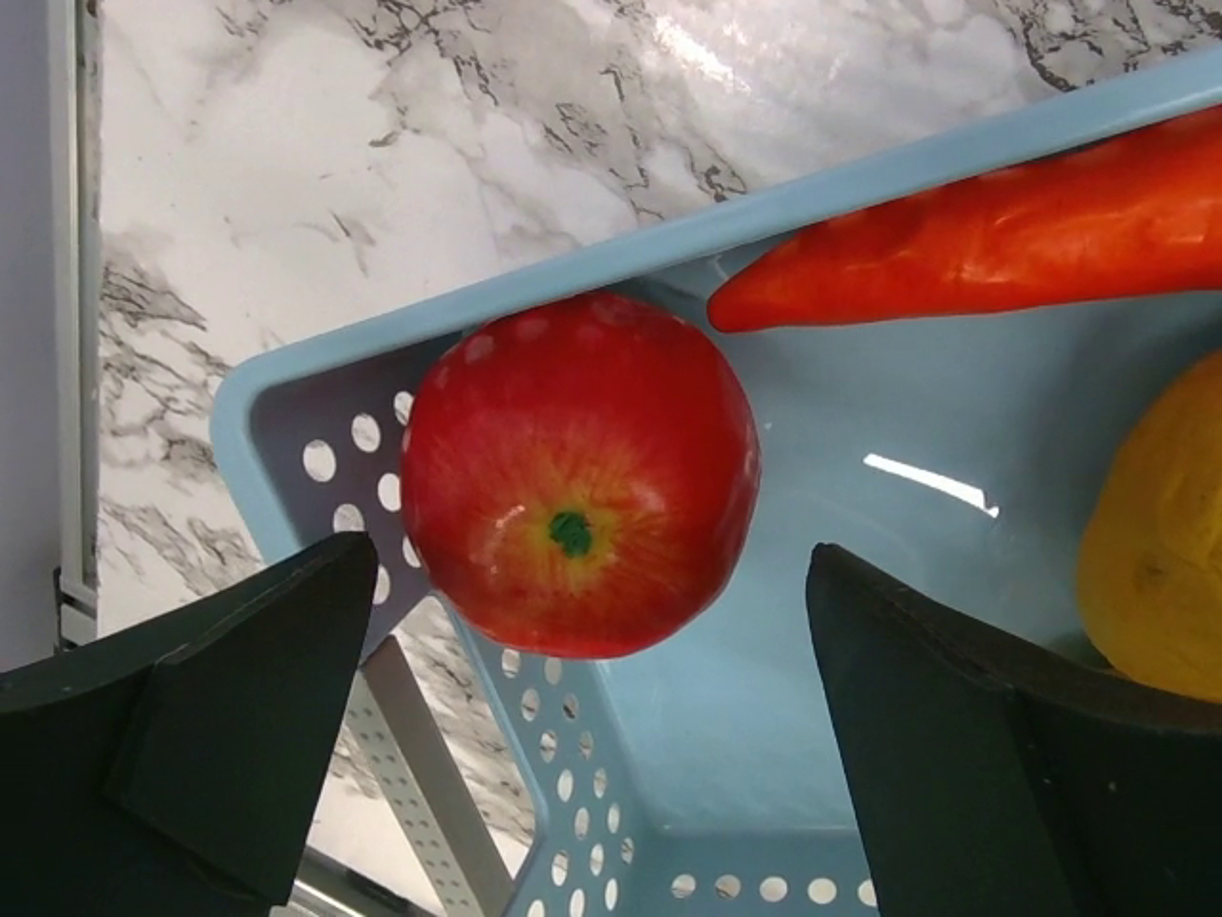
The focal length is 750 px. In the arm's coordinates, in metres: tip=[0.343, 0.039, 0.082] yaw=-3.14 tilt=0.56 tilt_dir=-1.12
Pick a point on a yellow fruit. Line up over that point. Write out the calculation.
Yellow fruit: at (1152, 543)
Where the gripper would land: (584, 561)
Offset right in the image: about 0.106 m
Offset up in the image: about 0.008 m
Image right, in the arm's axes = (cos(yaw), sin(yaw)) = (cos(-3.14), sin(-3.14)) = (-1.000, -0.002)
Image up, in the arm's axes = (-sin(yaw), cos(yaw)) = (0.002, -1.000)
Move = offset right * image right + offset up * image up = 0.106 * (-1.000, -0.002) + 0.008 * (0.002, -1.000) = (-0.106, -0.008) m
New position = tip + move = (0.343, 0.039) + (-0.106, -0.008) = (0.237, 0.031) m
Distance to move = sqrt((-0.106)^2 + (-0.008)^2) = 0.106 m
Lined up to begin with (within 0.02 m)? 0.106 >= 0.02, so no
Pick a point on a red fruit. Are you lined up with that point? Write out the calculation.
Red fruit: at (583, 447)
Where the gripper would land: (584, 561)
Offset right in the image: about 0.004 m
Offset up in the image: about 0.029 m
Image right, in the arm's axes = (cos(yaw), sin(yaw)) = (cos(-3.14), sin(-3.14)) = (-1.000, -0.002)
Image up, in the arm's axes = (-sin(yaw), cos(yaw)) = (0.002, -1.000)
Move = offset right * image right + offset up * image up = 0.004 * (-1.000, -0.002) + 0.029 * (0.002, -1.000) = (-0.004, -0.029) m
New position = tip + move = (0.343, 0.039) + (-0.004, -0.029) = (0.339, 0.010) m
Distance to move = sqrt((-0.004)^2 + (-0.029)^2) = 0.029 m
Lined up (within 0.02 m)? 0.029 >= 0.02, so no
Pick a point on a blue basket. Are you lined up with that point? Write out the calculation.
Blue basket: at (680, 763)
Where the gripper would land: (584, 561)
Offset right in the image: about 0.010 m
Offset up in the image: about -0.114 m
Image right, in the arm's axes = (cos(yaw), sin(yaw)) = (cos(-3.14), sin(-3.14)) = (-1.000, -0.002)
Image up, in the arm's axes = (-sin(yaw), cos(yaw)) = (0.002, -1.000)
Move = offset right * image right + offset up * image up = 0.010 * (-1.000, -0.002) + (-0.114) * (0.002, -1.000) = (-0.010, 0.114) m
New position = tip + move = (0.343, 0.039) + (-0.010, 0.114) = (0.333, 0.153) m
Distance to move = sqrt((-0.010)^2 + 0.114^2) = 0.114 m
Lined up (within 0.02 m)? 0.114 >= 0.02, so no
